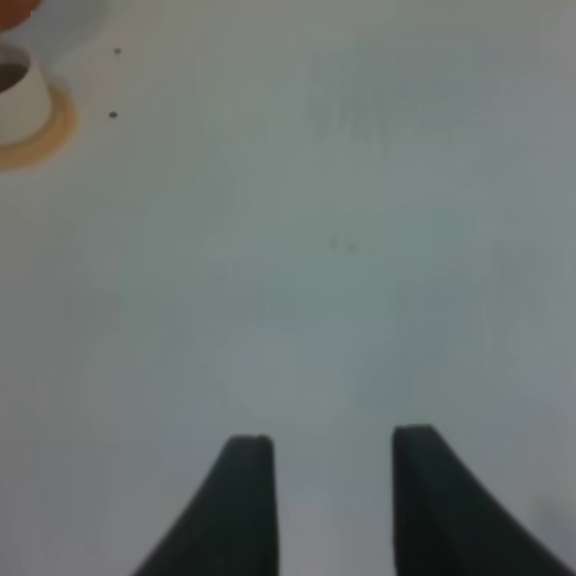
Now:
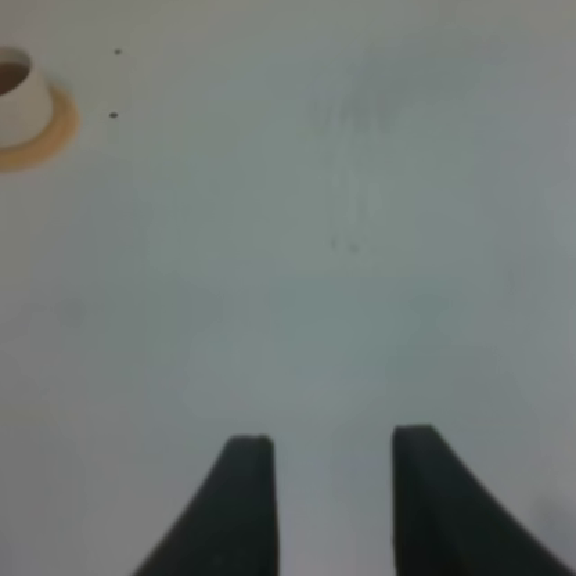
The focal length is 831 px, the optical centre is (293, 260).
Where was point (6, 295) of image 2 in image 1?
[4, 294]
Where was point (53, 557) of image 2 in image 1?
[49, 555]
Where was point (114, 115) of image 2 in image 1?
[113, 115]
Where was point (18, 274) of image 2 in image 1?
[16, 273]
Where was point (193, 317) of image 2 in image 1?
[190, 316]
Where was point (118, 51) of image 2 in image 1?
[117, 51]
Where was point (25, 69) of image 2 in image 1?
[24, 68]
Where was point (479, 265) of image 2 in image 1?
[478, 264]
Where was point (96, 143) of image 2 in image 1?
[95, 142]
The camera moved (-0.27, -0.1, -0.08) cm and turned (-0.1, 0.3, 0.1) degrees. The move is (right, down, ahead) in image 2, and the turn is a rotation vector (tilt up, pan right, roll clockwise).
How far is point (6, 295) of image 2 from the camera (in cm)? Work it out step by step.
In image 1: (4, 294)
Lens distortion: small
With the camera's turn undone = (4, 294) rotated by (0.1, -0.3, -0.1) degrees = (-1, 293)
Parallax in x = -1 − 6 = -7 px, too small to triangulate
Depth ≈ 41.0 cm
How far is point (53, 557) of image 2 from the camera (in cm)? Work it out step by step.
In image 1: (49, 555)
Lens distortion: small
With the camera's turn undone = (49, 555) rotated by (0.1, -0.3, -0.1) degrees = (45, 554)
Parallax in x = 45 − 53 = -8 px, too small to triangulate
Depth ≈ 32.7 cm
